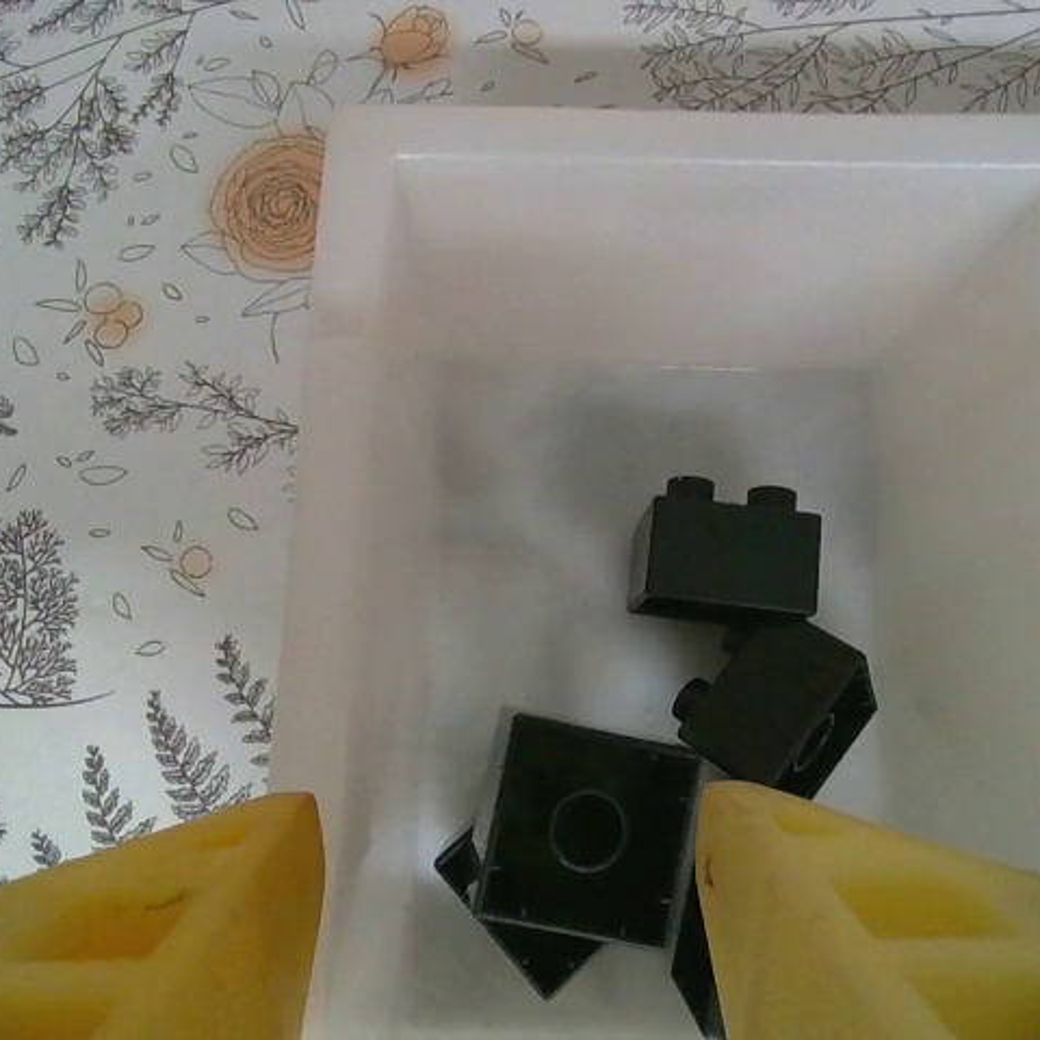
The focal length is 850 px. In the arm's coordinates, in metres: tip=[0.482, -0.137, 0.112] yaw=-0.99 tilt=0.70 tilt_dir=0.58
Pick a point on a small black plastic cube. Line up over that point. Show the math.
Small black plastic cube: at (787, 705)
Spot straight below the gripper: (512, 792)
Gap right in the picture ≈ 0.050 m
Gap up in the picture ≈ 0.014 m
Picture right, in the arm's axes = (cos(yaw), sin(yaw)) = (cos(-0.99), sin(-0.99)) = (0.549, -0.836)
Picture up, in the arm's axes = (-sin(yaw), cos(yaw)) = (0.836, 0.549)
Move = gap right × picture right + gap up × picture up = 0.050 × (0.549, -0.836) + 0.014 × (0.836, 0.549) = (0.039, -0.034) m
Goal = tip + move = (0.482, -0.137) + (0.039, -0.034) = (0.521, -0.171) m
Length of the move = √(0.039² + (-0.034)²) = 0.052 m
Lined up to begin with (within 0.02 m)? 0.052 ≥ 0.02, so no
